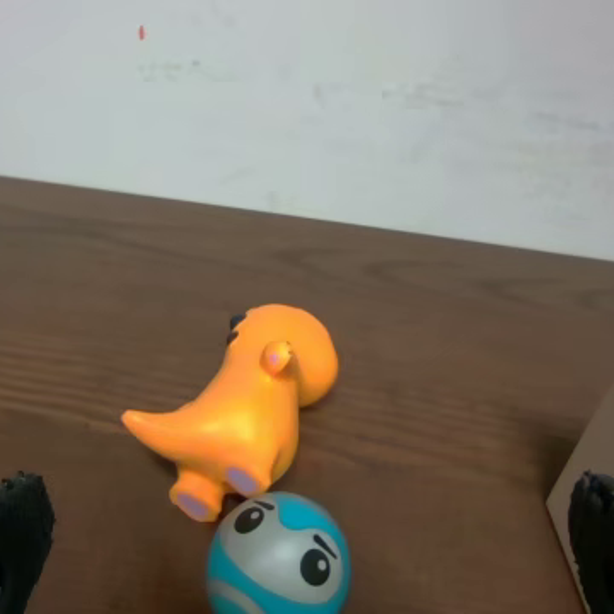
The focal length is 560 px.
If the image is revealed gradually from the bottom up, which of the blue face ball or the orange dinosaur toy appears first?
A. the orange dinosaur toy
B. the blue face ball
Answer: B.
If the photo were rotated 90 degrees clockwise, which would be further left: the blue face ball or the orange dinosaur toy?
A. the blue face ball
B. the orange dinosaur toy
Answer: A.
